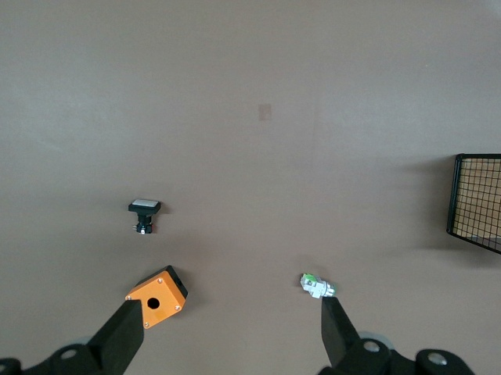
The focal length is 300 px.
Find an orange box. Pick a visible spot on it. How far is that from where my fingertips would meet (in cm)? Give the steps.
Where the fingertips would meet: pixel (233, 305), depth: about 16.4 cm
Orange box: pixel (156, 296), depth: about 53.1 cm
Ahead = object depth - fingertip depth = 53.1 - 16.4 = 36.7 cm
Right of the fingertips: about -15.8 cm
Down from the fingertips: about 12.4 cm
Distance = sqrt(ahead^2 + right^2 + down^2) = sqrt(36.7^2 + (-15.8)^2 + 12.4^2) = 41.8 cm
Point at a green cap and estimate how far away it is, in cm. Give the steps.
Pixel: (317, 285)
Edges: (312, 296), (321, 279)
Size in pixels = sqrt((321 - 312)^2 + (296 - 279)^2) = 19 px
Real size: about 3.7 cm
Distance = focal length * real size / size in pixels = 300 * 3.7 / 19 = 58.4 cm
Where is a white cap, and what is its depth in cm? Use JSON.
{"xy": [145, 213], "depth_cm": 54.7}
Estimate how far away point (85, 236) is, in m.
0.581
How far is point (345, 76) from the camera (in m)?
0.555
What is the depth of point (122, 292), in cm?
59.7
